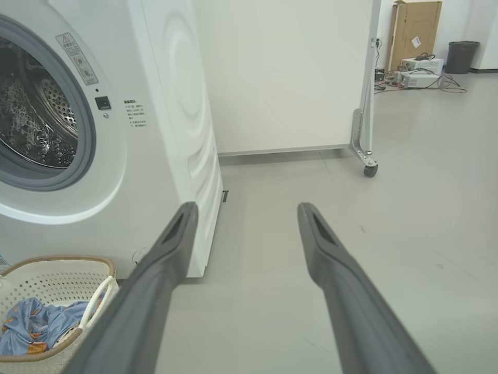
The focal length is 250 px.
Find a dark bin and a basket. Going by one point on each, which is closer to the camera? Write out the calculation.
Dark bin: pixel (462, 50), depth ~ 222.6 cm
Basket: pixel (64, 279), depth ~ 62.8 cm
Comparison: 62.8 < 222.6
Closer to the camera: basket
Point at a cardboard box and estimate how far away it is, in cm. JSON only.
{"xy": [414, 21], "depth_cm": 236.5}
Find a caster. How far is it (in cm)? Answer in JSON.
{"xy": [370, 169], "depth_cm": 100.3}
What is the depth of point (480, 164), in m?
0.990
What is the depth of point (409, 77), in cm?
205.2
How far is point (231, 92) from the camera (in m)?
1.014
